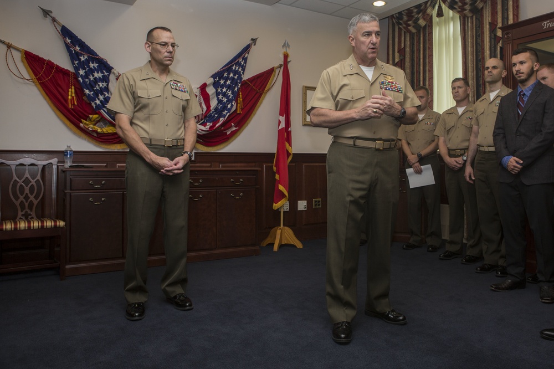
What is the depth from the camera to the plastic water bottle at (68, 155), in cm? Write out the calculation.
Edge pixels: (68, 145), (68, 167)
Actual span across the line of sight ≈ 20.2 cm
Span in pixels = 167 - 145 = 22 px
Focal length ≈ 430 px
Depth = focal length · actual span / span in pixels = 430 · 20.2 / 22 = 394.8 cm
